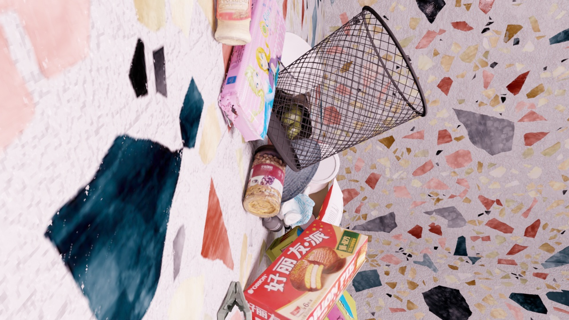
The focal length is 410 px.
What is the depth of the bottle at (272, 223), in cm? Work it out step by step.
Edges: (262, 223), (283, 223)
Physical span ≈ 4.2 cm
Apparent span = 283 − 262 = 21 px
Depth = focal length × physical span / apparent span = 410 × 4.2 / 21 = 82.0 cm
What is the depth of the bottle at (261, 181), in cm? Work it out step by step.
Edges: (271, 145), (259, 217)
Physical span ≈ 11.5 cm
Apparent span = √((271 − 259)² + (217 − 145)²) = 73 px
Depth = focal length × physical span / apparent span = 410 × 11.5 / 73 = 64.6 cm
